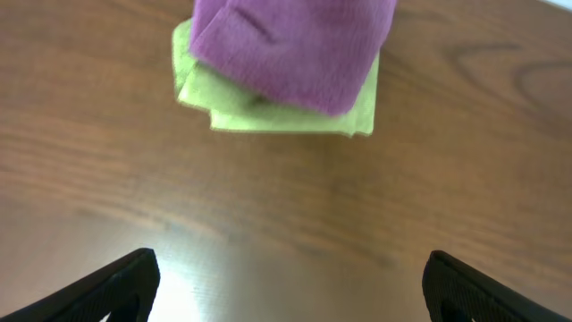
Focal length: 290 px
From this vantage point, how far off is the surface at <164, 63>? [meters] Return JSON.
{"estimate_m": 0.275}
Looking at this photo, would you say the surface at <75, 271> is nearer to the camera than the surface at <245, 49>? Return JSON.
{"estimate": false}
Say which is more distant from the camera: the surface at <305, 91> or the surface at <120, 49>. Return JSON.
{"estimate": "surface at <120, 49>"}
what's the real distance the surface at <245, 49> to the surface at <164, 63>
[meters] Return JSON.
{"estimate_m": 0.113}
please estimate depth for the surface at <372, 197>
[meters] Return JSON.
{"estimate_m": 0.312}
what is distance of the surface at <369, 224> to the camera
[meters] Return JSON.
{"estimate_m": 0.312}
